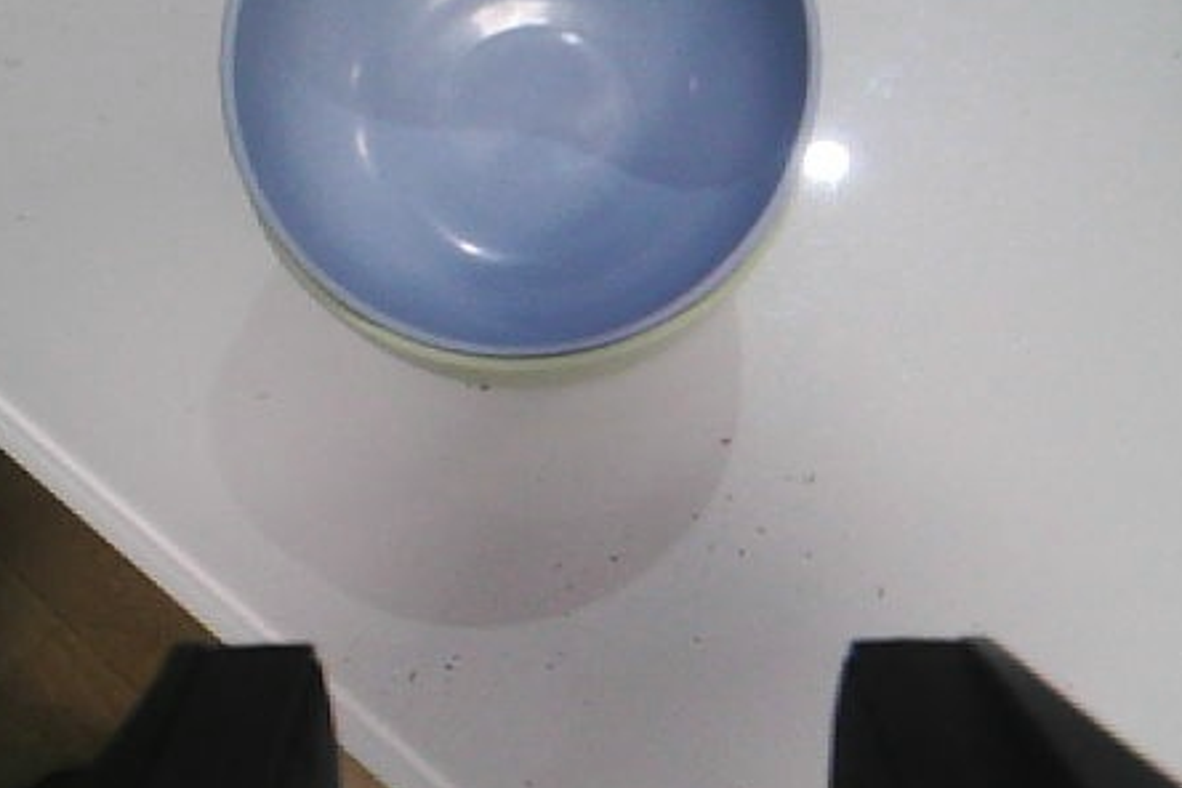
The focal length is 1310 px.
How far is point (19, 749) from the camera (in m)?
1.03
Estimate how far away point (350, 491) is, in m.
0.34
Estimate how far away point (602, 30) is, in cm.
35.0
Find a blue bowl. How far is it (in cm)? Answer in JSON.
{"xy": [517, 19], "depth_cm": 35.0}
